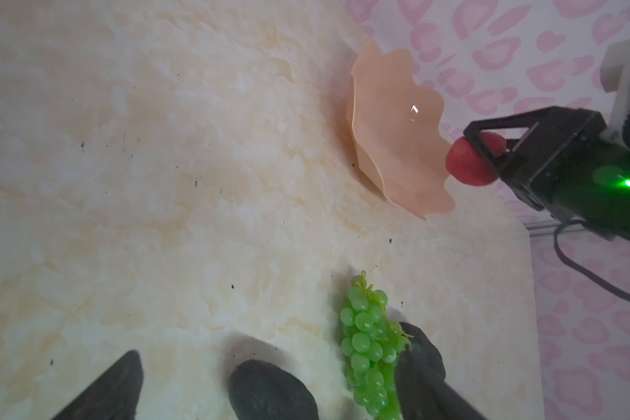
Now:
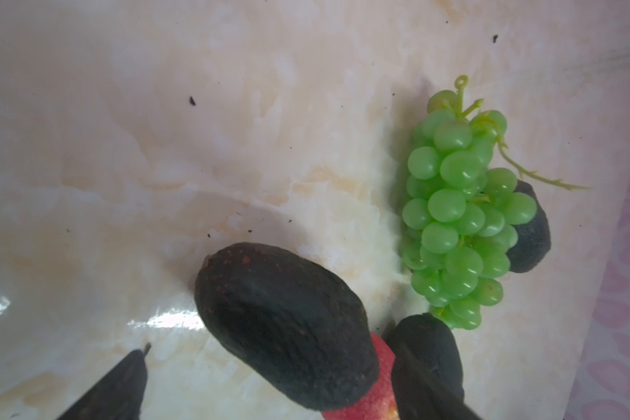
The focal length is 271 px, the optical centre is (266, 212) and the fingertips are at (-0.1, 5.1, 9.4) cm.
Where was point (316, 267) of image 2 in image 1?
[291, 377]
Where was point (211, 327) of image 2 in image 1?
[235, 405]
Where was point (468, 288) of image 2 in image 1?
[382, 397]
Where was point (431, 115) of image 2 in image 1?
[352, 289]
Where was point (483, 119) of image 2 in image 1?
[374, 295]
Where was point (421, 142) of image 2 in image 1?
[347, 304]
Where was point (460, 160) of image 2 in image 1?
[363, 317]
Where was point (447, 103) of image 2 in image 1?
[358, 283]
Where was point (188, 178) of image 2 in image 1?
[227, 324]
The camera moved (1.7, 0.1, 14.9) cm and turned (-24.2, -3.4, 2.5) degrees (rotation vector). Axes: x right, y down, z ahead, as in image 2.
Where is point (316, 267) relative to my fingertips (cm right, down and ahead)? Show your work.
Same point in image 1: (291, 377)
Lens distortion: small, but non-square pixels can throw off triangulation
Estimated depth ≈ 12.0 cm
Right of the camera = (x − centre x) × depth ÷ focal length = (316 − 266) × 12.0 ÷ 271 = 2.2 cm
Down from the camera = (y − centre y) × depth ÷ focal length = (267 − 212) × 12.0 ÷ 271 = 2.4 cm
From the fingertips = (right, down, depth) − fingertips = (2.2, 2.4, 12.0) − (-0.1, 5.1, 9.4) = (2.3, -2.7, 2.6) cm
Between the fingers? no
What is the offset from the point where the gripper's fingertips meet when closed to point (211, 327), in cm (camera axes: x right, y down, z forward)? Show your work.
Same point in image 1: (235, 405)
Lens distortion: small, but non-square pixels can throw off triangulation
Estimated depth ≈ 10.4 cm
Right of the camera ≈ -2.1 cm
Down from the camera ≈ 4.2 cm
From the fingertips = (right, down, depth) − fingertips = (-2.1, 4.2, 10.4) − (-0.1, 5.1, 9.4) = (-2.0, -0.9, 1.0) cm
Between the fingers? maybe
